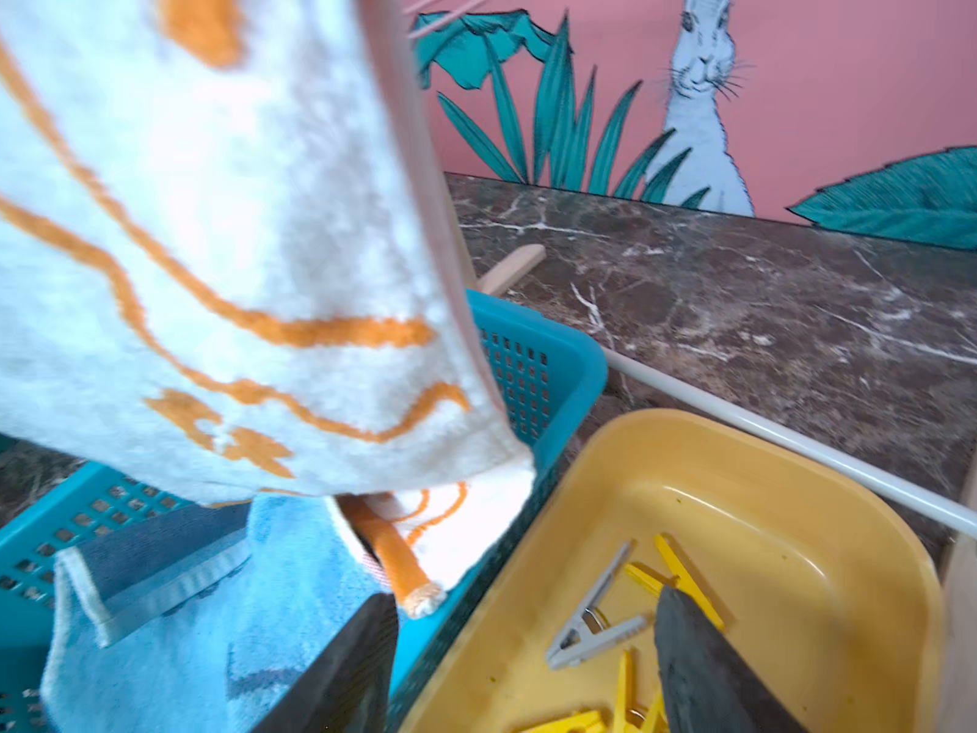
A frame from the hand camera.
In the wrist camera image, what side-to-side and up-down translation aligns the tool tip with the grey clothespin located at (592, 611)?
right 4.1 cm, down 13.5 cm
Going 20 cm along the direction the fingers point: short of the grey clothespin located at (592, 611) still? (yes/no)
no
